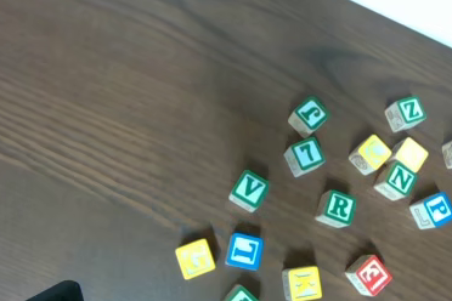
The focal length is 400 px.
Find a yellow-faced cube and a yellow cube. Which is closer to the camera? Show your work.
Yellow-faced cube: pixel (369, 154), depth ≈ 42.9 cm
Yellow cube: pixel (193, 254), depth ≈ 36.9 cm
Compare the depths: 36.9 < 42.9
Closer: yellow cube
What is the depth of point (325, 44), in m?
0.488
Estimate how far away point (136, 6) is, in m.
0.454
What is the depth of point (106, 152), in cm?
40.7
